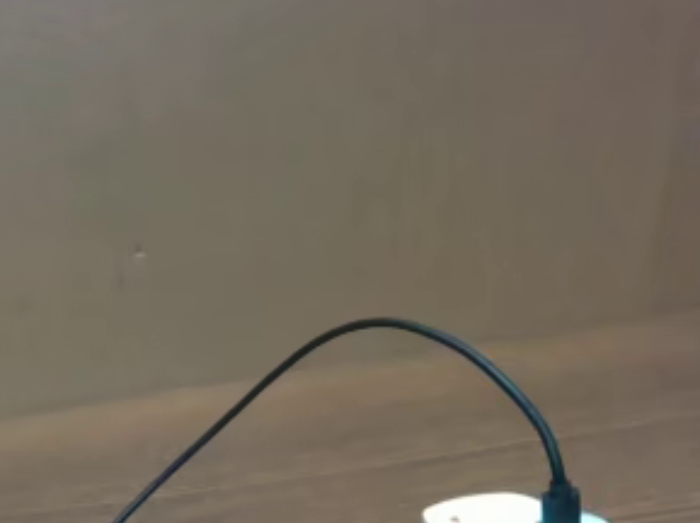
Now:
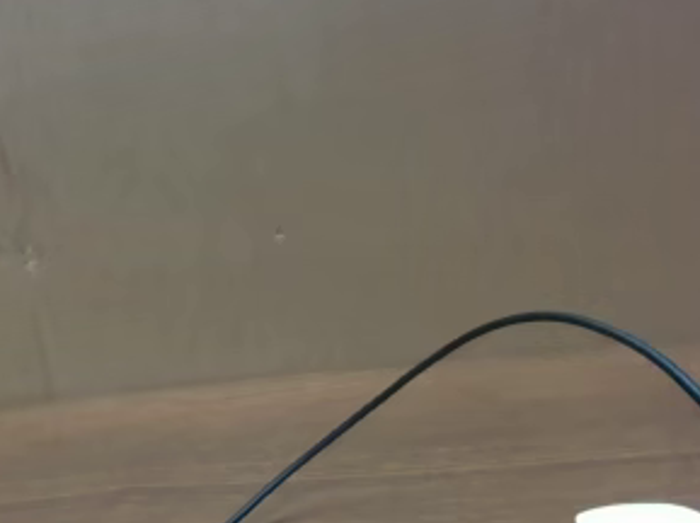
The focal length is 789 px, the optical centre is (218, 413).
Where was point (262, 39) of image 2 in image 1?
[106, 62]
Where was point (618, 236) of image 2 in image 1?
[461, 241]
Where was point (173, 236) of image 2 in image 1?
[31, 259]
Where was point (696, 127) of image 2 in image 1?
[521, 137]
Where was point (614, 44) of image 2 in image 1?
[440, 61]
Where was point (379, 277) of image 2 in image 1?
[239, 290]
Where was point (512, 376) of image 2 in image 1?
[372, 379]
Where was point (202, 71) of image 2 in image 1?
[48, 94]
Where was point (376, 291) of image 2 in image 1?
[238, 304]
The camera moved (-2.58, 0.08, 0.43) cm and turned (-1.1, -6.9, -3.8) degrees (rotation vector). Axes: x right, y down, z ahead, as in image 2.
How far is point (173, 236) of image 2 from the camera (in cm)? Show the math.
In image 1: (31, 259)
Lens distortion: small
Without the rotation = (31, 259) rotated by (1.1, 6.9, 3.8) degrees = (139, 238)
Shift in x = 139 - 173 = -34 px
Pixels from centre = 139 - 218 = -79 px
Depth = (focal length · move right - pixels from centre · move ahead) / shift = (789 · (-2.58) - (-79) · 0.43) / (-34) = (-2035.62 - (-33.97)) / (-34) = -2001.65 / (-34) = 58.9 cm
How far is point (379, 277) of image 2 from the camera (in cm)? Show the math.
In image 1: (239, 290)
Lens distortion: small
Without the rotation = (239, 290) rotated by (1.1, 6.9, 3.8) degrees = (344, 278)
Shift in x = 344 - 379 = -35 px
Pixels from centre = 344 - 218 = 126 px
Depth = (focal length · move right - pixels from centre · move ahead) / shift = (789 · (-2.58) - 126 · 0.43) / (-35) = (-2035.62 - 54.18) / (-35) = -2089.8 / (-35) = 59.7 cm
